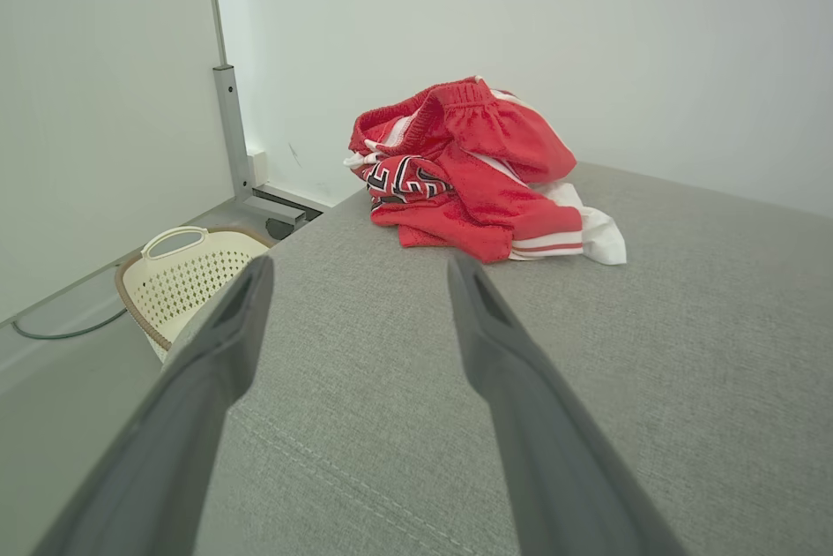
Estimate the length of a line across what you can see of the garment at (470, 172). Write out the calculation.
Real span ~ 19.0 cm
Opposite edges: (367, 185), (574, 159)
Span in pixels = sqrt((574 - 367)**2 + (185 - 159)**2) = 209 px
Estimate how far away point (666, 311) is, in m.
0.281
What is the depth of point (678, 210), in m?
0.390
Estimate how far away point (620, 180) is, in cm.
45.6
